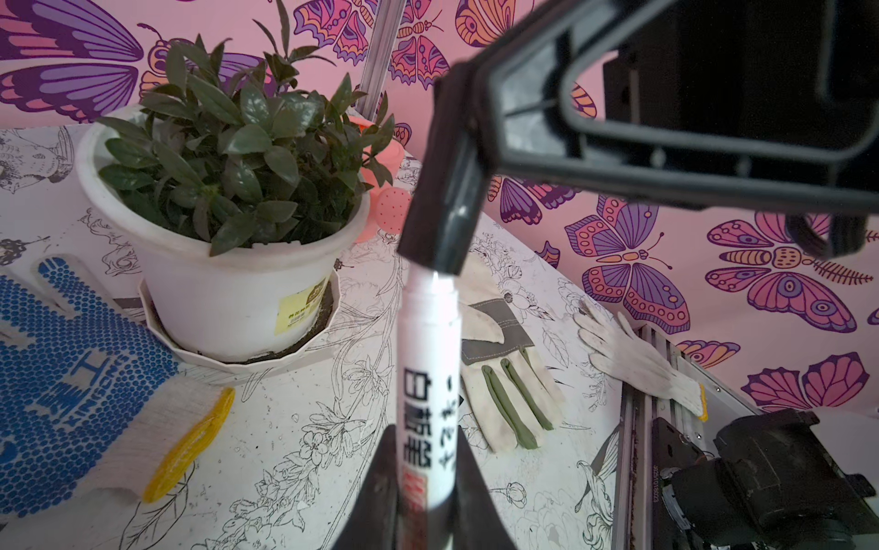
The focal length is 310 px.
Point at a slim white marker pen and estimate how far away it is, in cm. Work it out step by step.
Position in the image: (428, 468)
Edge pixels: (397, 406), (457, 406)
Apparent span = 457 - 397 = 60 px
Actual span ~ 1.2 cm
Distance from the camera = focal length * actual span / apparent span = 310 * 1.2 / 60 = 6.2 cm
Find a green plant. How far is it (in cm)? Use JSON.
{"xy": [203, 142], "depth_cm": 17.2}
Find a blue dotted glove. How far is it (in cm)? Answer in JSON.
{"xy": [87, 365], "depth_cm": 21.4}
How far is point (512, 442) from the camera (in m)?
0.31
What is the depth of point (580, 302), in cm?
54.6
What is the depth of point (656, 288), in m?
0.55
